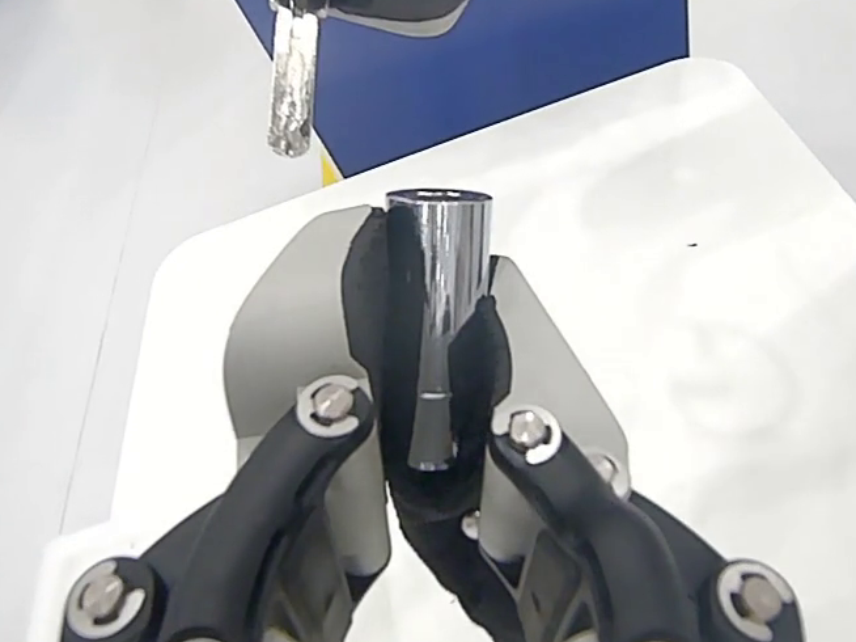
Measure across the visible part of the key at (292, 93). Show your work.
True size: about 2.6 cm
Edges: (288, 156), (298, 8)
Size in pixels = sqrt((298 - 288)^2 + (156 - 8)^2) = 148 px
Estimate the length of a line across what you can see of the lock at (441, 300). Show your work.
True size: about 5.0 cm
Edges: (441, 189), (441, 467)
Size in pixels = 467 - 189 = 278 px
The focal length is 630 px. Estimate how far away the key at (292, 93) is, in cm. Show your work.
Depth = focal length * true size / size in pixels = 630 * 2.6 / 148 = 11.1 cm
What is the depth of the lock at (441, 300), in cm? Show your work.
Depth = focal length * true size / size in pixels = 630 * 5.0 / 278 = 11.3 cm
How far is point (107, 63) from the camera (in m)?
2.54
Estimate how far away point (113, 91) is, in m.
2.36
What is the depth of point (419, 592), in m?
0.38
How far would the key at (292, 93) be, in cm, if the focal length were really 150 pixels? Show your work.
Depth = focal length * true size / size in pixels = 150 * 2.6 / 148 = 2.6 cm
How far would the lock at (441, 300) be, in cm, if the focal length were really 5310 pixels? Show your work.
Depth = focal length * true size / size in pixels = 5310 * 5.0 / 278 = 95.5 cm
